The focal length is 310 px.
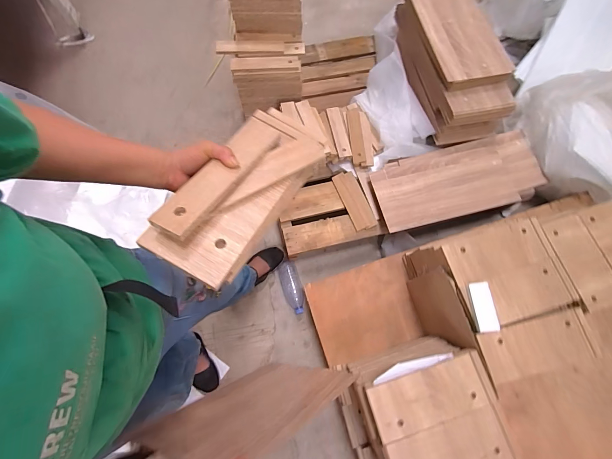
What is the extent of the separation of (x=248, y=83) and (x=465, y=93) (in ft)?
2.516

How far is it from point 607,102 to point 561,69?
1.340ft

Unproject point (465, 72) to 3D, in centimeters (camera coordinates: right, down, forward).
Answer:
(54.2, -53.4, 106.0)

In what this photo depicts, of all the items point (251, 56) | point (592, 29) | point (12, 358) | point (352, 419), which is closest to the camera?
point (12, 358)

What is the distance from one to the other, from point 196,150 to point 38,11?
1605 mm

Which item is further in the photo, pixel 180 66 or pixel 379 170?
pixel 180 66

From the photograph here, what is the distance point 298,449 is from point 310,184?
0.937 meters

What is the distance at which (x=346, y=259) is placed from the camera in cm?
124.5

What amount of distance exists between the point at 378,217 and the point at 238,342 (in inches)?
27.05

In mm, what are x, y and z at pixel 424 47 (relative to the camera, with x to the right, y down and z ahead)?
(453, -693, 1187)

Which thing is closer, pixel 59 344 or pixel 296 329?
pixel 59 344

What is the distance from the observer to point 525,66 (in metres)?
1.347

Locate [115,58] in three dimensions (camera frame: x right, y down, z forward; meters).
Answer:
(-0.929, -0.838, 1.522)

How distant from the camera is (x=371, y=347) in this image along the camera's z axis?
1.040 m

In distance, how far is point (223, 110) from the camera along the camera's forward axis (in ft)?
4.917

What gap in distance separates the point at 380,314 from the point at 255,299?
462 mm

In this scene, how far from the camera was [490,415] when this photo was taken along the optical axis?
0.743 meters

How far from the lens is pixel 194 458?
448 mm

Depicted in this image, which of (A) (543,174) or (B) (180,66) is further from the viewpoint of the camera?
(B) (180,66)

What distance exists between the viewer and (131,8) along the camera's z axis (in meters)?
1.587

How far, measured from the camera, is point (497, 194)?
3.751ft

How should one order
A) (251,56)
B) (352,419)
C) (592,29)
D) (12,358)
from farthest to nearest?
(592,29) > (251,56) > (352,419) > (12,358)

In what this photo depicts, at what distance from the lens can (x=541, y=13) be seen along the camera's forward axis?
131.2 cm
